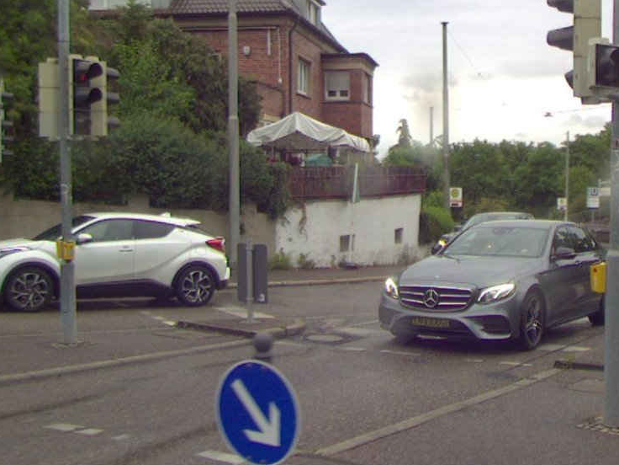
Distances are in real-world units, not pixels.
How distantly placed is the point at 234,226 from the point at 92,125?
40.0 feet

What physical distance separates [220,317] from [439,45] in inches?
903

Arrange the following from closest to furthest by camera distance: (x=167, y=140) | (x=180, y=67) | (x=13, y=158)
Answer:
(x=13, y=158) < (x=167, y=140) < (x=180, y=67)

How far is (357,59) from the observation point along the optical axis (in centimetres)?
3565

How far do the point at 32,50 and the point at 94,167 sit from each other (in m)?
2.84

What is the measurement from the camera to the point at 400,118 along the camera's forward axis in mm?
55393

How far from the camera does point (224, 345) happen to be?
996 centimetres

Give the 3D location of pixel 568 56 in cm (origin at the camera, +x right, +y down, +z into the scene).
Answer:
(184, -120, 570)

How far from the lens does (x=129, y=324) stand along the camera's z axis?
12021mm

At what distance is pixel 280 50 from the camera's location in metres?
30.1

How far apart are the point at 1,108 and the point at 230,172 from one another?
5.71m

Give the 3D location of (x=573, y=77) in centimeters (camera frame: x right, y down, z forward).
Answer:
(187, -105, 571)

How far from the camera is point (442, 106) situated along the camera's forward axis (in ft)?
110

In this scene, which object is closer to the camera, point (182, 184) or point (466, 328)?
point (466, 328)

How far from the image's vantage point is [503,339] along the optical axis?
9062 millimetres

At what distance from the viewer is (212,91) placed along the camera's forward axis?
25.4 meters

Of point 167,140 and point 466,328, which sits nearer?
point 466,328

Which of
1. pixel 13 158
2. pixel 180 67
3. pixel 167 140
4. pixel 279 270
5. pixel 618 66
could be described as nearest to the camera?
pixel 618 66

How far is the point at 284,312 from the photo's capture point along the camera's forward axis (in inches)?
543

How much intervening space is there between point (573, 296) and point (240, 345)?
5051mm

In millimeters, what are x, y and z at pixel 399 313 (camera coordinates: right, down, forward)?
(1031, 877, 9356)

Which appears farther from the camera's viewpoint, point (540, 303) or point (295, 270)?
point (295, 270)

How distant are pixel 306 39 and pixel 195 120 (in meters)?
11.3
